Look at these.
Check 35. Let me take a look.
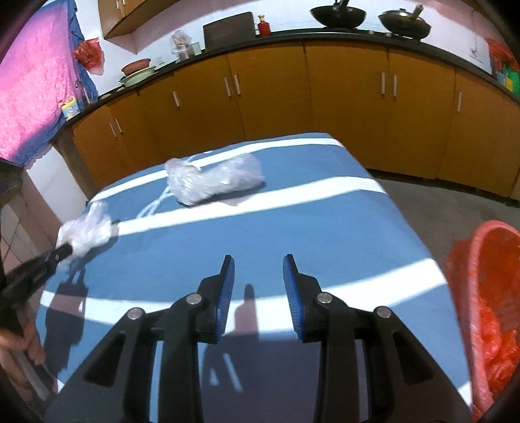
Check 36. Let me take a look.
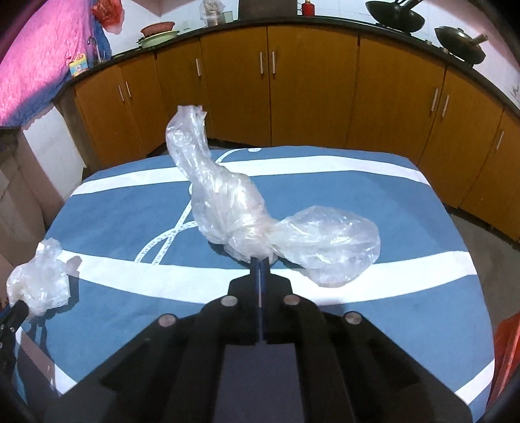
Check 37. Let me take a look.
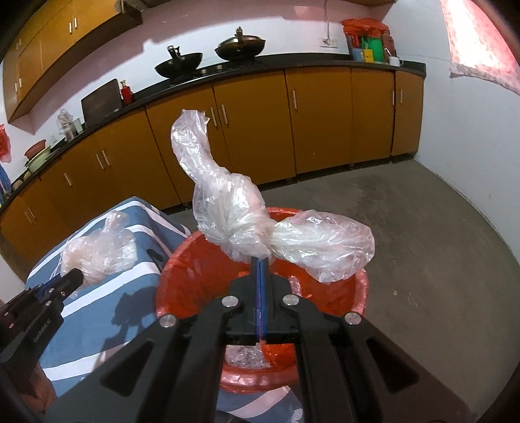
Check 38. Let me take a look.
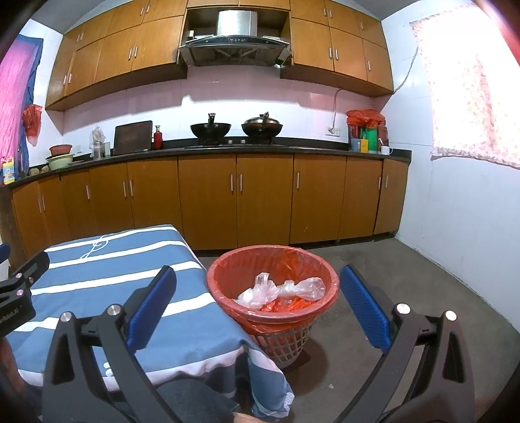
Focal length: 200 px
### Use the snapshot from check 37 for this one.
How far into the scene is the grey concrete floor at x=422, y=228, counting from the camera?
79.1 cm

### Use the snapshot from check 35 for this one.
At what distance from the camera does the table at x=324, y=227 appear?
18.7 cm

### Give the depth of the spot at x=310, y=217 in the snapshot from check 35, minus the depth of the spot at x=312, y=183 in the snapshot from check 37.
-105.1 cm

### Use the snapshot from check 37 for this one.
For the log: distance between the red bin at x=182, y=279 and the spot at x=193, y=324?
23.7 cm

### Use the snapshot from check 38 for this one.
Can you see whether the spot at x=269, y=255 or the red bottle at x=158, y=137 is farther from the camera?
the red bottle at x=158, y=137

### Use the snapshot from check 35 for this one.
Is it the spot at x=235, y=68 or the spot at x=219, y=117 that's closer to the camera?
the spot at x=235, y=68

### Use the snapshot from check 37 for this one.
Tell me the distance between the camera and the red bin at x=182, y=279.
27.8 cm

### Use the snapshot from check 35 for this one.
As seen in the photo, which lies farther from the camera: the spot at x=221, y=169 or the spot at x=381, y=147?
the spot at x=381, y=147

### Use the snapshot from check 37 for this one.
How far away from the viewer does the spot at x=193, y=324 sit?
6.8 cm

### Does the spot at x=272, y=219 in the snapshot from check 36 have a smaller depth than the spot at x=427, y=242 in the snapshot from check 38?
yes

